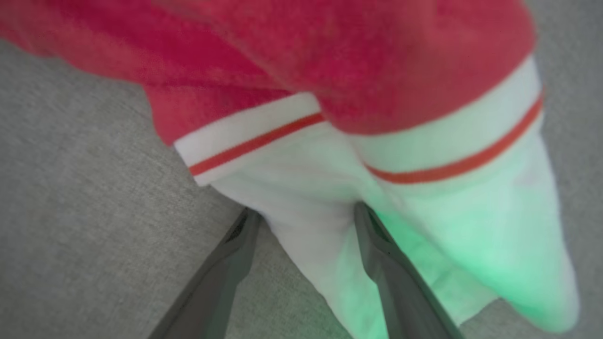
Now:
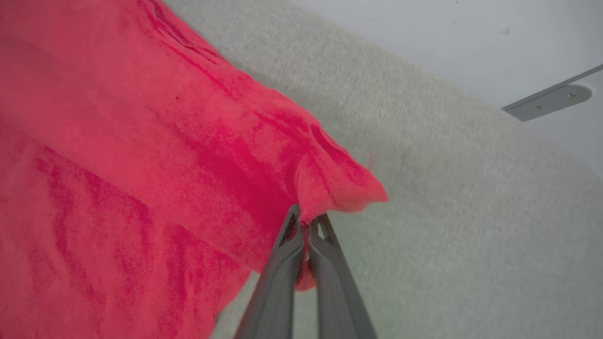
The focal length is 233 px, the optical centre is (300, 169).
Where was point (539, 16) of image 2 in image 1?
out of view
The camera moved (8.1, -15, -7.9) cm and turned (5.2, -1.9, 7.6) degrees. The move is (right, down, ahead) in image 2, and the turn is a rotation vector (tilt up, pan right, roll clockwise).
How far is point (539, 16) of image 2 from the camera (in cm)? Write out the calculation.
In image 1: out of view, so can't triangulate
Depth ≈ 21.3 cm
